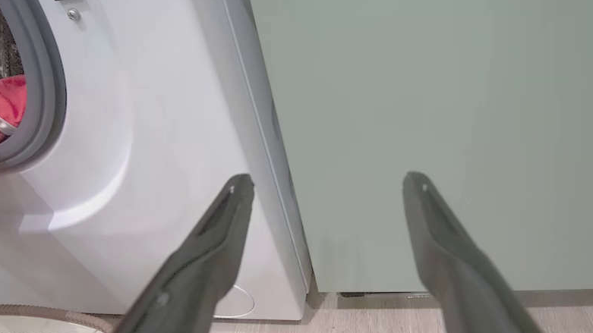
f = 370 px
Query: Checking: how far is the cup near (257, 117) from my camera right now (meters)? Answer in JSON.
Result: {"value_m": null}
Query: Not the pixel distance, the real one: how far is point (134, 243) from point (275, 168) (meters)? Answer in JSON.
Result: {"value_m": 0.213}
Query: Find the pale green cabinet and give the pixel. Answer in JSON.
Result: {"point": [522, 42]}
